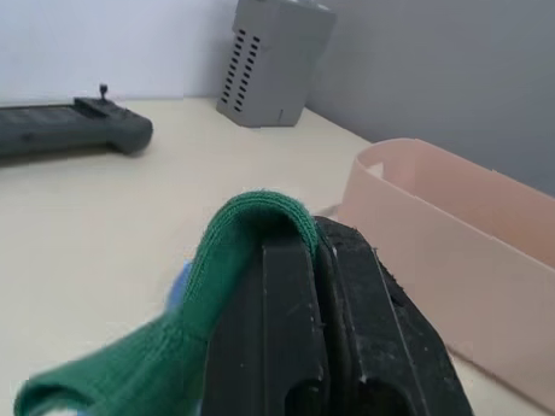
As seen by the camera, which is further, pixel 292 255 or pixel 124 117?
pixel 124 117

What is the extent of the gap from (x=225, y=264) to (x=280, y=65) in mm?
676

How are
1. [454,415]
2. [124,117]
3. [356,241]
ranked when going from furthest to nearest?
[124,117], [356,241], [454,415]

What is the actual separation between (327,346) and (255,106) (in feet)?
2.211

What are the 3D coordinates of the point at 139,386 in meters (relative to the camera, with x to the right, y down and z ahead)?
(-0.025, 0.031, 0.086)

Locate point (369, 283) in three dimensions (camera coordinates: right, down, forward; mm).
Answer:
(13, 11, 71)

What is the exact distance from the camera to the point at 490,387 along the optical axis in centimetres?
35.2

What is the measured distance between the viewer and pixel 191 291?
0.280ft

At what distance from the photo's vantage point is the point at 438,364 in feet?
0.209

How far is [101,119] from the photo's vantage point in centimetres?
51.2

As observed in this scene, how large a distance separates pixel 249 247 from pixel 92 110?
503 mm

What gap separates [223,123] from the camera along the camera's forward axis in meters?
0.704

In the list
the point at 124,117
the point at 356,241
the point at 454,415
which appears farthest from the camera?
the point at 124,117

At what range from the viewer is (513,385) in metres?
0.361

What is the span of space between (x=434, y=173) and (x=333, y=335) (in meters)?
0.485

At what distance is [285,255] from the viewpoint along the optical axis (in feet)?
0.244

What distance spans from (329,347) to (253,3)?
0.665 metres

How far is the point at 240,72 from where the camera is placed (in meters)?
0.700

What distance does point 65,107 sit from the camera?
518mm

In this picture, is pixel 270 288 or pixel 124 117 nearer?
pixel 270 288

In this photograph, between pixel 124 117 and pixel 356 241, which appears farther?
pixel 124 117

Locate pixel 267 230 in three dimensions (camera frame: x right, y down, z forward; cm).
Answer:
(-0.2, 0.4, 8.2)

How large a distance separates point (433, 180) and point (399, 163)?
0.040 meters
